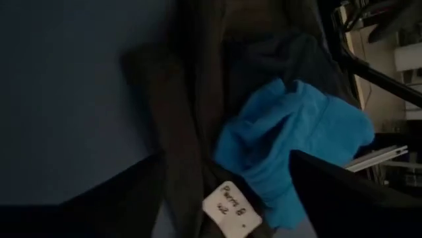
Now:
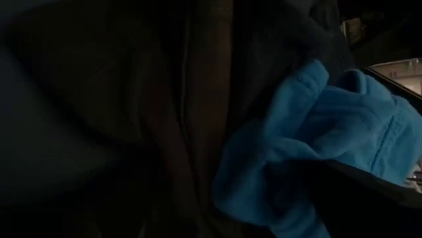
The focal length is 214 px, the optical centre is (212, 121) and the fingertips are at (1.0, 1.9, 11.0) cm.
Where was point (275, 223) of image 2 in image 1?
[244, 172]
